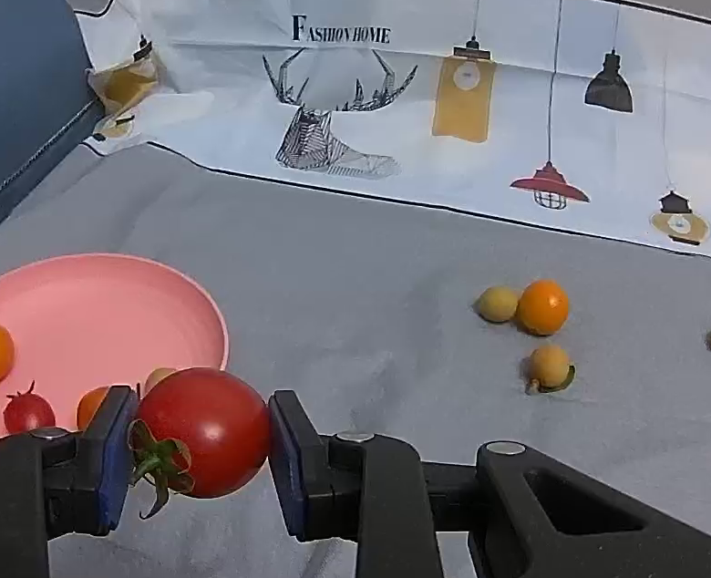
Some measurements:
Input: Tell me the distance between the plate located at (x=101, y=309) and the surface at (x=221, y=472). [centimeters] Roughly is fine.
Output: 36 cm
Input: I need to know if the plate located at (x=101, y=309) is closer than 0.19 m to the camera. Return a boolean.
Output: False
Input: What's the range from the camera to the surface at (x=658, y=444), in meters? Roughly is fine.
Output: 0.40 m
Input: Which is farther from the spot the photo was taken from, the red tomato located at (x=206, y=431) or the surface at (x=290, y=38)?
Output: The surface at (x=290, y=38)
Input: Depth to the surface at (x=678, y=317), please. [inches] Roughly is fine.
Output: 20 in
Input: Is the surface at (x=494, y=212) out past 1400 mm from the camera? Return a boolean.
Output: False
